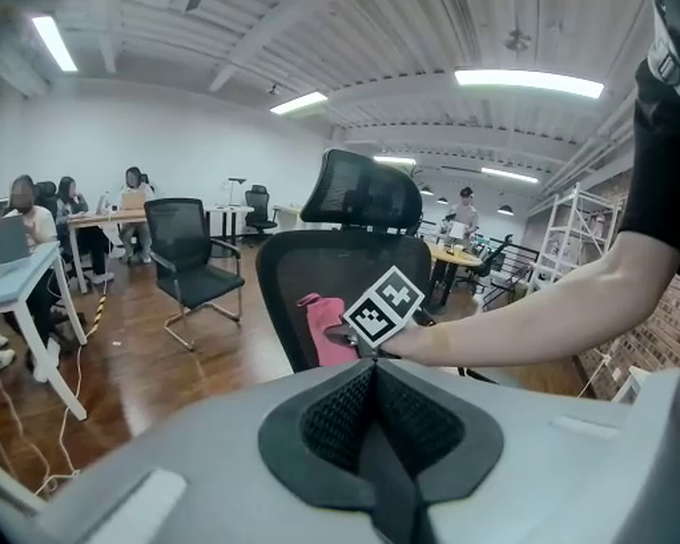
Estimate depth: the spot at pixel (276, 189). Measure in feet. 13 feet.
hey which is further back, the spot at pixel (218, 248) or the spot at pixel (427, 93) The spot at pixel (218, 248).
distance camera the spot at pixel (241, 188)
Measure in feet. 11 feet.
how much further back is the spot at pixel (305, 165) compared to the spot at pixel (520, 138)
Measure in feet. 7 feet.
Tell me if the spot at pixel (353, 81) is beyond 3.2 feet from the camera. Yep.
How far is the spot at pixel (218, 248) away from the spot at pixel (353, 81)? Measure in feet. 11 feet.
